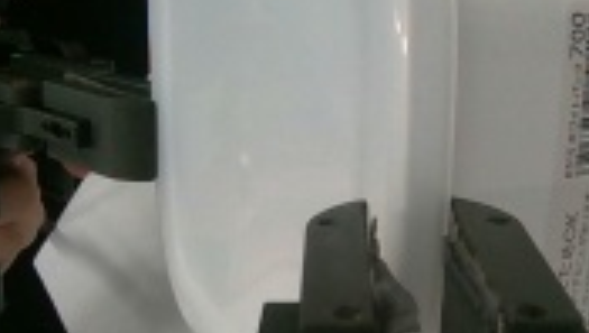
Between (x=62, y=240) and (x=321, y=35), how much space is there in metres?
0.43

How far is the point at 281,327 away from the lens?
88 millimetres

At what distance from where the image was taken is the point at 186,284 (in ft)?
0.70

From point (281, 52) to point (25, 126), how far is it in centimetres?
10.2

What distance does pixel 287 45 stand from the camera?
0.15 m

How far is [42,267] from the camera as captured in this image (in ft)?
1.73

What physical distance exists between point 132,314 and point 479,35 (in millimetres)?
317

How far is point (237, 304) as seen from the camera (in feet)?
0.63

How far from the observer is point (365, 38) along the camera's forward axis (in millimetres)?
113

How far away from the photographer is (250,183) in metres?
0.18

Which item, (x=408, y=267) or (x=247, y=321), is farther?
(x=247, y=321)

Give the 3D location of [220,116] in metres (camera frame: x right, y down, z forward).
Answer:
(-0.018, -0.012, 0.185)

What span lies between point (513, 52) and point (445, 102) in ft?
0.08

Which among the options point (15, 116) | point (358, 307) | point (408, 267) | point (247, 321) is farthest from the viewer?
point (15, 116)

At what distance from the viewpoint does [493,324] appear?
0.251ft

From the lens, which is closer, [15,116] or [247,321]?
[247,321]

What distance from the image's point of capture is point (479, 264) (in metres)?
0.09

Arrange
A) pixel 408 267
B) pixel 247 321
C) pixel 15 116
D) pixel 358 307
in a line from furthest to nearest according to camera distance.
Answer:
pixel 15 116 → pixel 247 321 → pixel 408 267 → pixel 358 307

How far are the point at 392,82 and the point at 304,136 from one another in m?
0.05

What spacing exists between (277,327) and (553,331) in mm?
33

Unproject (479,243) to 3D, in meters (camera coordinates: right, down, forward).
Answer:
(0.023, 0.010, 0.090)

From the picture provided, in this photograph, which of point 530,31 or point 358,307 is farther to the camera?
point 530,31

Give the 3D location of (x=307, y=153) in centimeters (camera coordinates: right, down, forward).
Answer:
(0.3, -0.3, 15.1)
